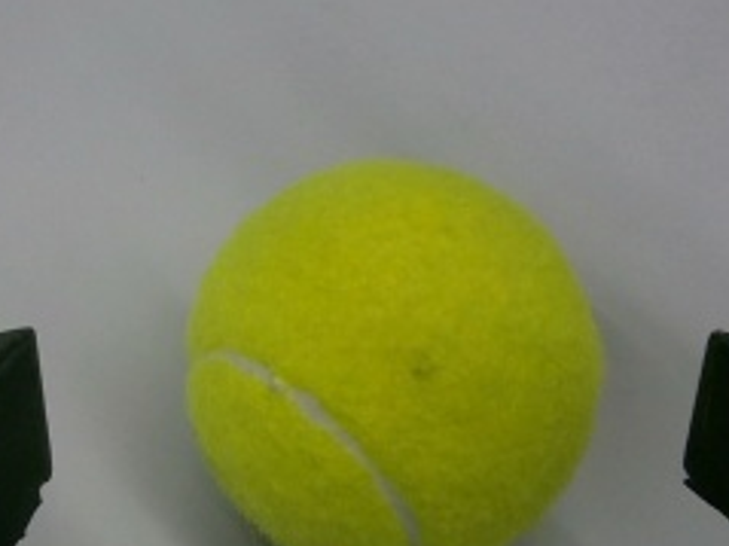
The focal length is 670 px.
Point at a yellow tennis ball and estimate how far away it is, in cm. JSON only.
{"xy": [391, 367], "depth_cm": 8.1}
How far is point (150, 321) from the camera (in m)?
0.151
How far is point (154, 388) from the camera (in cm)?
14.7
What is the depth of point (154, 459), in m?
0.142
